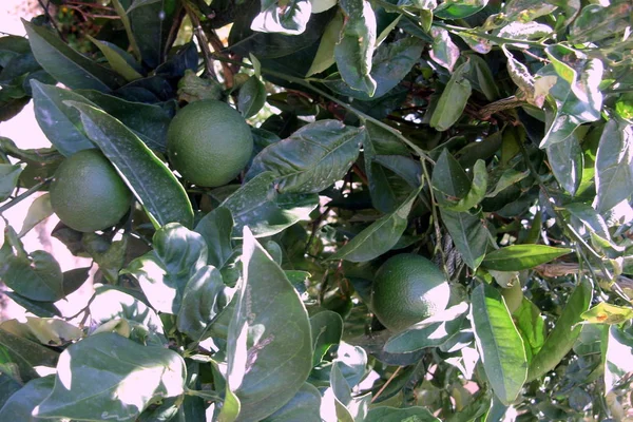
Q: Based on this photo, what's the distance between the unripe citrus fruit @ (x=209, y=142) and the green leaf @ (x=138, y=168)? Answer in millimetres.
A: 66
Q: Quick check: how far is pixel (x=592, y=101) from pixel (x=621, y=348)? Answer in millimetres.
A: 203
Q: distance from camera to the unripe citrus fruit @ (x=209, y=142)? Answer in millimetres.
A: 713
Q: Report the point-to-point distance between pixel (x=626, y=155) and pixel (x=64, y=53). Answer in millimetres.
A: 476
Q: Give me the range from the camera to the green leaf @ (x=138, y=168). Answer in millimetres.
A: 674
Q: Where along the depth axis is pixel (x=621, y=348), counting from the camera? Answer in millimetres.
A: 722
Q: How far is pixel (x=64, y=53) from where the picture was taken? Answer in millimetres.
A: 755
